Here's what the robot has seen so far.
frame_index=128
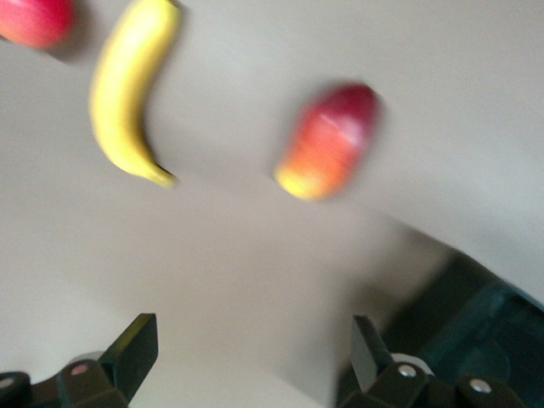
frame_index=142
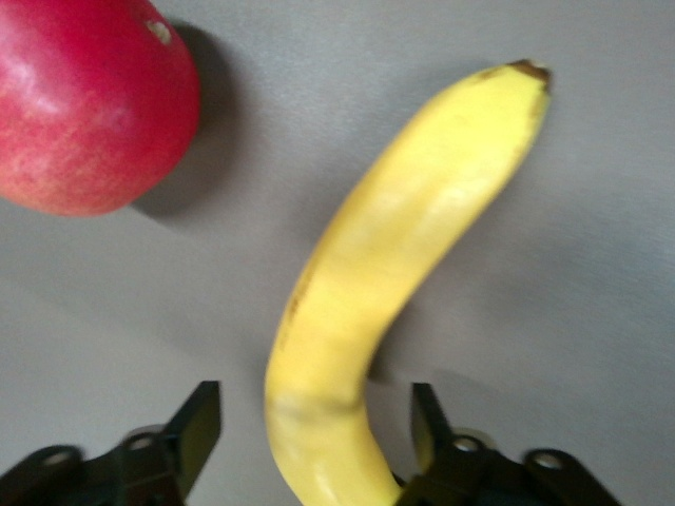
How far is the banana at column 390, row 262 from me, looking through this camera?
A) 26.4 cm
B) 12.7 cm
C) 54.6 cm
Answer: B) 12.7 cm
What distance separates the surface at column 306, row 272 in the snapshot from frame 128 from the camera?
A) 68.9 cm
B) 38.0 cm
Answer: B) 38.0 cm
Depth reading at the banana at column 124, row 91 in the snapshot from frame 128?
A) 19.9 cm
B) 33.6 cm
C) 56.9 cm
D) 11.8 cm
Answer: B) 33.6 cm
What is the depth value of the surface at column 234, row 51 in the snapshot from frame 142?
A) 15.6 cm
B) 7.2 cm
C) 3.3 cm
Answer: A) 15.6 cm
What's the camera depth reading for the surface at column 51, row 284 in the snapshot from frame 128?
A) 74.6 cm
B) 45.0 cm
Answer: B) 45.0 cm
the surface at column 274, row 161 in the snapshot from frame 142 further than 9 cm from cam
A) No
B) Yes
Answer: B) Yes
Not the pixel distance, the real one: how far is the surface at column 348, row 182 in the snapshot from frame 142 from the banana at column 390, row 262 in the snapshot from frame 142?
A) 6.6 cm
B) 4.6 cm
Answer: B) 4.6 cm
